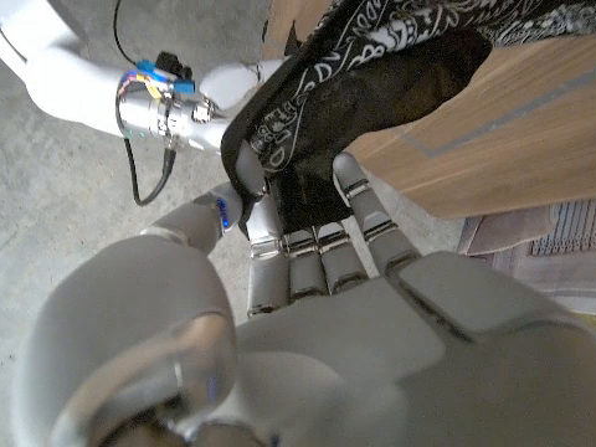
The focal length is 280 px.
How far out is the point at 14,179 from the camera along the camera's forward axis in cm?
60.8

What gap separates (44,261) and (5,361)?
22.7 cm

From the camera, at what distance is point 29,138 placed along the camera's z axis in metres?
0.624

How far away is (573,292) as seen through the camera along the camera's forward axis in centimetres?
59.1

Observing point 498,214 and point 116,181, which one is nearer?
point 116,181

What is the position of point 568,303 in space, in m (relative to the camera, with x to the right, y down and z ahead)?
(0.514, 0.143, 0.588)

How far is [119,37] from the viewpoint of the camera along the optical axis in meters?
0.753

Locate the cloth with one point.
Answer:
(376, 62)

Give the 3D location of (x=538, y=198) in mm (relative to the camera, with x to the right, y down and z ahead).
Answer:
(532, -51, 682)

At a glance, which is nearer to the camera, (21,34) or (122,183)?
(21,34)

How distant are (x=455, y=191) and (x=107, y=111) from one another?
82.0cm

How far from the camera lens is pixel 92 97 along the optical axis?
0.293 meters

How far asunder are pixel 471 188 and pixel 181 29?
0.909 metres

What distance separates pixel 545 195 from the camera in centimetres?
66.6

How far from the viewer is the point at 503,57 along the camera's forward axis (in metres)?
0.466

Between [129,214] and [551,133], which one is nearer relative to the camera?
[551,133]

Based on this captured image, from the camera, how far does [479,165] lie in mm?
683

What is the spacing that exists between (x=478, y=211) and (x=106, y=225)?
3.327ft
